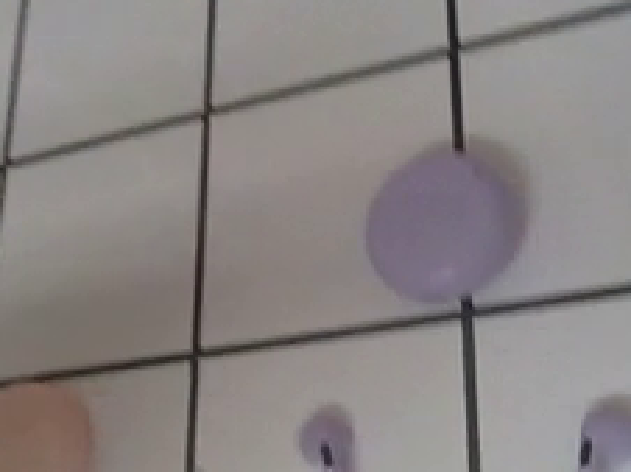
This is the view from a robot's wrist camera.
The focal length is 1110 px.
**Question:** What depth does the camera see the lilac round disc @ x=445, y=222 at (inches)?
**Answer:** Estimated at 13.6 inches.

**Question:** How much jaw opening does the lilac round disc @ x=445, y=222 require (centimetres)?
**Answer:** Around 4.8 centimetres, I'd say.

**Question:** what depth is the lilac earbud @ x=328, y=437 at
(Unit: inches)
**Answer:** 14.1 inches, roughly.

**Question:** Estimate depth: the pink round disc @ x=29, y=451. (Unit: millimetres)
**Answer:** The pink round disc @ x=29, y=451 sits about 390 millimetres away.

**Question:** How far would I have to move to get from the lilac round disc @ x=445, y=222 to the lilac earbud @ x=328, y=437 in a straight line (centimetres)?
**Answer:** My estimate is 7.8 centimetres.

